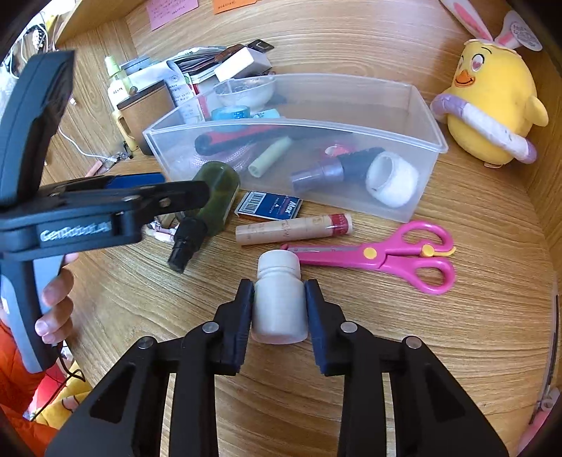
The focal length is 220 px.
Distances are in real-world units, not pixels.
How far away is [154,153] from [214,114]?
0.08 metres

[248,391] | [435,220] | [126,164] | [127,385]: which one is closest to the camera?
[127,385]

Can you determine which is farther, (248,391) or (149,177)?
(149,177)

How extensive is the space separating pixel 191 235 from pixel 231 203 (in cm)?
4.6

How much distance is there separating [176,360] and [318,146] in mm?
138

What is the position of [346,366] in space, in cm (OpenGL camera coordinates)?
(2.5, -4.7, -6.4)

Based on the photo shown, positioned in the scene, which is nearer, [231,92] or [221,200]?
[221,200]

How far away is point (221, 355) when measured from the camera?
67 mm

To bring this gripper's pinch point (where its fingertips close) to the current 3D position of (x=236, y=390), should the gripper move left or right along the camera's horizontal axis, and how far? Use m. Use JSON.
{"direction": "left", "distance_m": 0.024}

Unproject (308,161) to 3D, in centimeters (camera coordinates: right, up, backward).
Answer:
(2.2, 5.0, -14.4)

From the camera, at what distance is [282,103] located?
0.26 m

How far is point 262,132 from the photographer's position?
13.6 centimetres

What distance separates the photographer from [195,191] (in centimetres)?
13.3

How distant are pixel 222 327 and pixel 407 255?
0.415ft

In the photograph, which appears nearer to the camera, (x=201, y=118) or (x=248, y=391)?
(x=248, y=391)

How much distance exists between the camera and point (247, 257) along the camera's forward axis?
157mm

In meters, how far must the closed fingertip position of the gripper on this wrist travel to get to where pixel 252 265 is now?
0.03

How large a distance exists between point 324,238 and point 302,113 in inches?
7.90

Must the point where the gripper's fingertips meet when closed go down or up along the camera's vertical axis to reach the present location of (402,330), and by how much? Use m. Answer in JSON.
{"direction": "down", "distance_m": 0.021}

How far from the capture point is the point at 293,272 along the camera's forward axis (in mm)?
118

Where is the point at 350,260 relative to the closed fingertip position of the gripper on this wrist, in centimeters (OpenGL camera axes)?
(4.6, 1.9, -0.4)

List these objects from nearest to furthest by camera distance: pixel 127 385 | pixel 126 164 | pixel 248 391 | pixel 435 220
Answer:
pixel 127 385, pixel 248 391, pixel 435 220, pixel 126 164

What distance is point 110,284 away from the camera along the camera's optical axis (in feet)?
0.53

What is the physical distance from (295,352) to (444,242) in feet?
0.43

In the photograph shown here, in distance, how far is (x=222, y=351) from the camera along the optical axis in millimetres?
69

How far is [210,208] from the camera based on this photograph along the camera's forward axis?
156 mm

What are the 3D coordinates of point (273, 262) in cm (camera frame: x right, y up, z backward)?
(-0.2, -1.6, -11.9)
